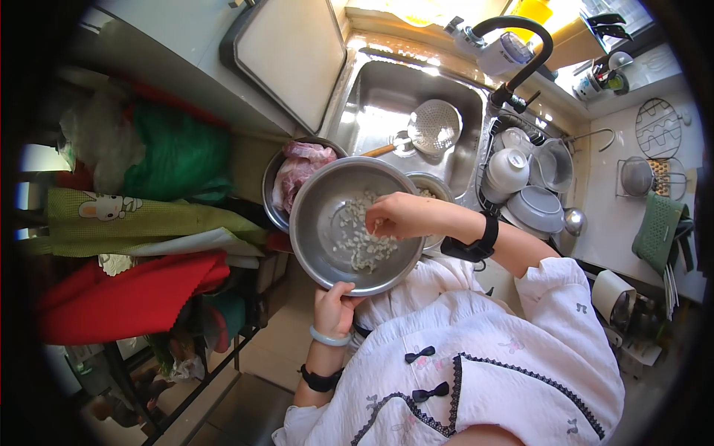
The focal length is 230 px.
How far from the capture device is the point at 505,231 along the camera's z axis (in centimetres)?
27.1

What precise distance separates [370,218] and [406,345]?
0.198m

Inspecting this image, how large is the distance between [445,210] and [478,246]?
0.228ft

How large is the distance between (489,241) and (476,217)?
3.8 centimetres

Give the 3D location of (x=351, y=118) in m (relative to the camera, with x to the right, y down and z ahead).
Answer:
(-0.046, -0.322, 0.676)

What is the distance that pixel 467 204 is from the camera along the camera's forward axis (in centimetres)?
55.3

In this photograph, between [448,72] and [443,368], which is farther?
[448,72]

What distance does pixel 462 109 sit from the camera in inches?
23.36

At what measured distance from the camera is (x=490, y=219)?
280 mm

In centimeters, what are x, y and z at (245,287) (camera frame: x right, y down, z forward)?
(-50.9, 28.7, 84.2)

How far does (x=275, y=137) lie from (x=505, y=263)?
572 mm

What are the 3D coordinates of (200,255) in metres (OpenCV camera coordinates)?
(-0.351, 0.078, 0.388)

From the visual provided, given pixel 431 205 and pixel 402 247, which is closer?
pixel 431 205

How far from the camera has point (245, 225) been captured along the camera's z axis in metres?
0.510

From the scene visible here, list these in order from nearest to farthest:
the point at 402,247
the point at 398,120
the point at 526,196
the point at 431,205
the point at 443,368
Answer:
the point at 443,368 → the point at 431,205 → the point at 402,247 → the point at 526,196 → the point at 398,120

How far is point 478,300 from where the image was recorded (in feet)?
0.987

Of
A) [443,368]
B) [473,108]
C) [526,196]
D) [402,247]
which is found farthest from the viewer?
[473,108]

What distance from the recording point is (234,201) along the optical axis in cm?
60.8

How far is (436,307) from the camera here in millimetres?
319

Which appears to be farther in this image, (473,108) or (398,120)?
(398,120)

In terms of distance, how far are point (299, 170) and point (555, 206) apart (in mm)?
647

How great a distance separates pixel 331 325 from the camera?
1.033 ft

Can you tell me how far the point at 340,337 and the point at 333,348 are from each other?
24 millimetres
